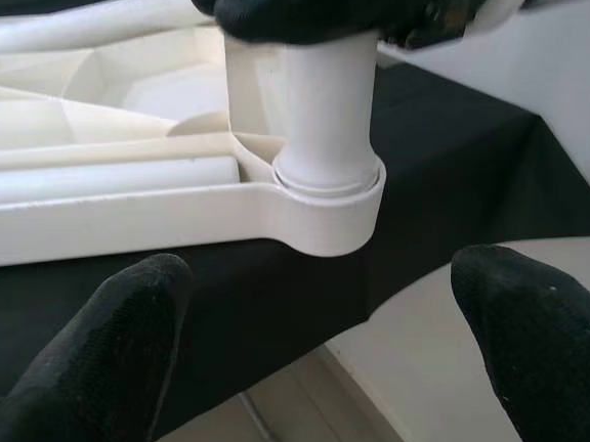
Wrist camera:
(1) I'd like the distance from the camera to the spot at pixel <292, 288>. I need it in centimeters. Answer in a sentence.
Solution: From where the picture was taken, the spot at pixel <292, 288> is about 26.5 cm away.
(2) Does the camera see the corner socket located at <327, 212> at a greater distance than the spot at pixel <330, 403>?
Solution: No
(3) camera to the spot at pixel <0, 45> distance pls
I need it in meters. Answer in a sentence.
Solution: Measured from the camera, the spot at pixel <0, 45> is 0.374 m away.
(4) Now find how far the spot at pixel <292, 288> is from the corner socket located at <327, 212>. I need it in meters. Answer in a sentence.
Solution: In the real scene, the corner socket located at <327, 212> and the spot at pixel <292, 288> are separated by 0.070 m, point to point.
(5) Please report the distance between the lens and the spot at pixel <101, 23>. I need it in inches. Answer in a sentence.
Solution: The camera sees the spot at pixel <101, 23> at a depth of 15.4 in.
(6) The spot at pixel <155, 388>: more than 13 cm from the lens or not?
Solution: No
